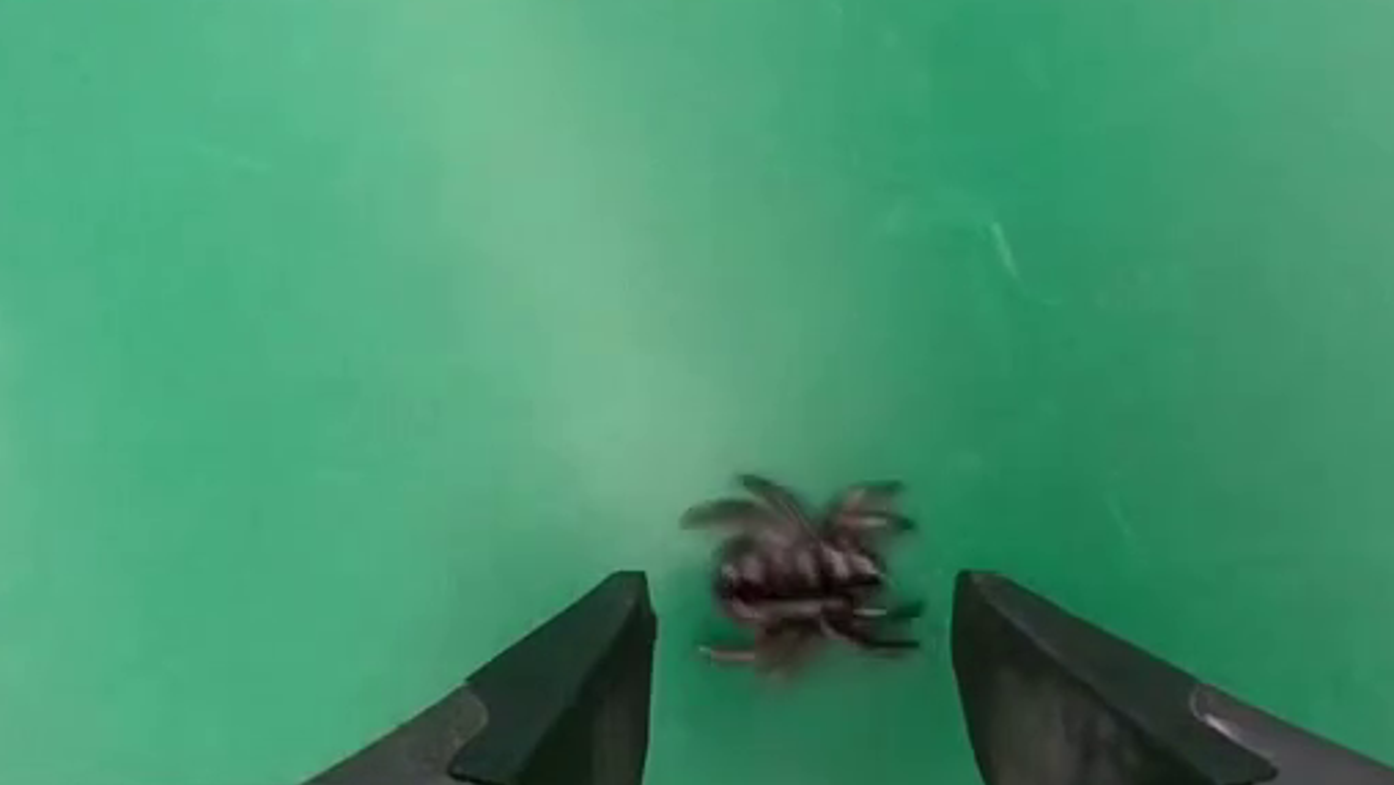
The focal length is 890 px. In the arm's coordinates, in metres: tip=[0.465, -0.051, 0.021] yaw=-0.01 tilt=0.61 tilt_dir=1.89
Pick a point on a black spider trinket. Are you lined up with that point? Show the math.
Black spider trinket: pixel (799, 569)
Where the gripper would land, going straight down: (807, 616)
Offset right in the image ≈ 0.000 m
Offset up in the image ≈ 0.006 m
Image right, in the arm's axes = (cos(yaw), sin(yaw)) = (cos(-0.01), sin(-0.01)) = (1.000, -0.010)
Image up, in the arm's axes = (-sin(yaw), cos(yaw)) = (0.010, 1.000)
Move = offset right × image right + offset up × image up = 0.000 × (1.000, -0.010) + 0.006 × (0.010, 1.000) = (0.000, 0.006) m
Goal = tip + move = (0.465, -0.051) + (0.000, 0.006) = (0.465, -0.045) m
Length of the move = √(0.000² + 0.006²) = 0.006 m
Lined up (within 0.02 m)? 0.006 < 0.02, so yes
